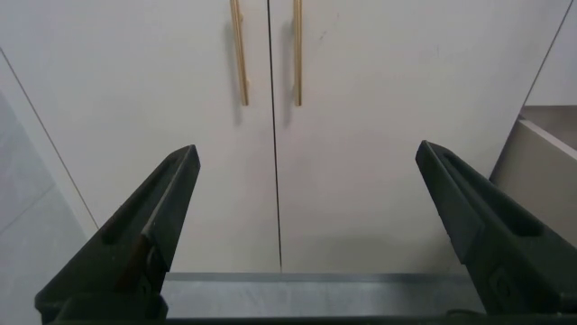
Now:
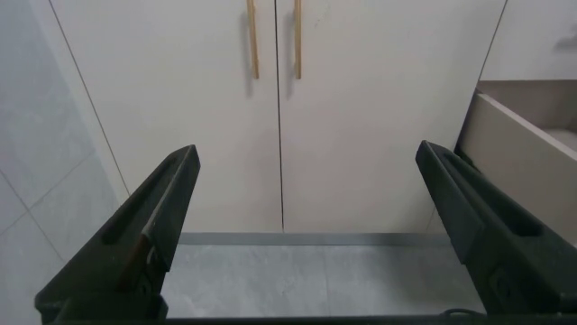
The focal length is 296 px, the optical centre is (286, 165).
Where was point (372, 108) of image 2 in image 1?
[389, 138]
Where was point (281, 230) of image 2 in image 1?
[279, 269]
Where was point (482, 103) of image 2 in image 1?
[525, 131]
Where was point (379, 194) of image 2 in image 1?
[393, 232]
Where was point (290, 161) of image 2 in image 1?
[289, 196]
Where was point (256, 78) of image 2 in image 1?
[245, 104]
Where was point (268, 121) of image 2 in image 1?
[261, 152]
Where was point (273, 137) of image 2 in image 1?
[268, 170]
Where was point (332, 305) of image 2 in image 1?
out of view
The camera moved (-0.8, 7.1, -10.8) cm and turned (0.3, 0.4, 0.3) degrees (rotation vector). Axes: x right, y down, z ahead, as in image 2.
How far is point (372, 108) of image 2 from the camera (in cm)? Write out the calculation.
Match in image 1: (389, 138)
Lens distortion: small
Corrected for the turn = (389, 138) rotated by (-0.3, -0.4, -0.3) degrees = (387, 139)
Parallax in y = 139 - 108 = 31 px
Pixels from centre = 139 - 165 = -26 px
Depth = (focal length * move down - pixels from centre * move ahead) / parallax = (296 * 7.1 - (-26) * (-10.8)) / 31 = (2101.6 - 280.8) / 31 = 1820.8 / 31 = 58.7 cm
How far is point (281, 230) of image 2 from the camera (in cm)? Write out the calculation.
Match in image 1: (279, 269)
Lens distortion: small
Corrected for the turn = (279, 269) rotated by (-0.3, -0.4, -0.3) degrees = (277, 271)
Parallax in y = 271 - 230 = 41 px
Pixels from centre = 271 - 165 = 106 px
Depth = (focal length * move down - pixels from centre * move ahead) / parallax = (296 * 7.1 - 106 * (-10.8)) / 41 = (2101.6 - (-1144.8)) / 41 = 3246.4 / 41 = 79.2 cm
